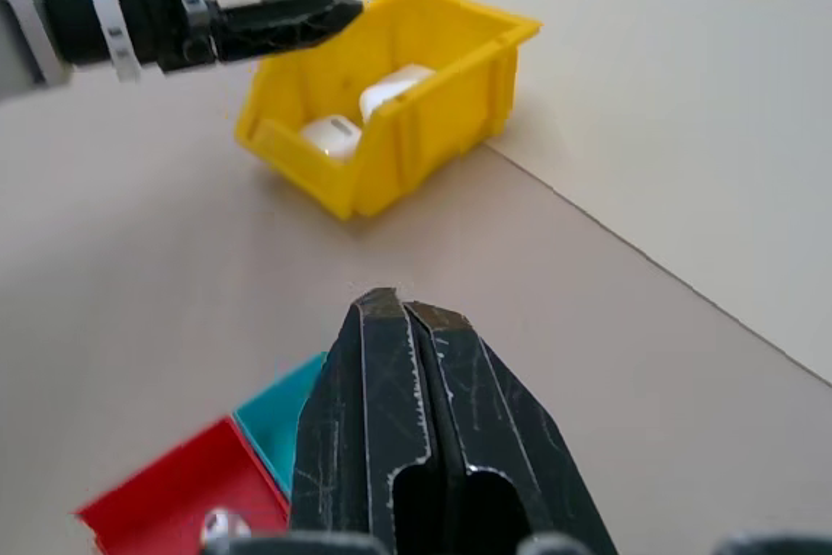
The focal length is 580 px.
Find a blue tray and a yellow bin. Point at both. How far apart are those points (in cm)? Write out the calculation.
Blue tray: at (269, 419), depth ≈ 25.3 cm
Yellow bin: at (417, 23), depth ≈ 41.4 cm
Difference across the image ≈ 26.0 cm
Depth difference = 41.4 − 25.3 = 16.1 cm
Total distance = √(difference across the image² + depth difference²) = √(26.0² + 16.1²) = 30.6 cm
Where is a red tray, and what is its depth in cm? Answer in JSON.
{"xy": [145, 522], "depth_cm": 23.9}
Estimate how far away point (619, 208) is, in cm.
35.3
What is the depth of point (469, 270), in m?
0.333
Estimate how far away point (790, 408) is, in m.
0.258
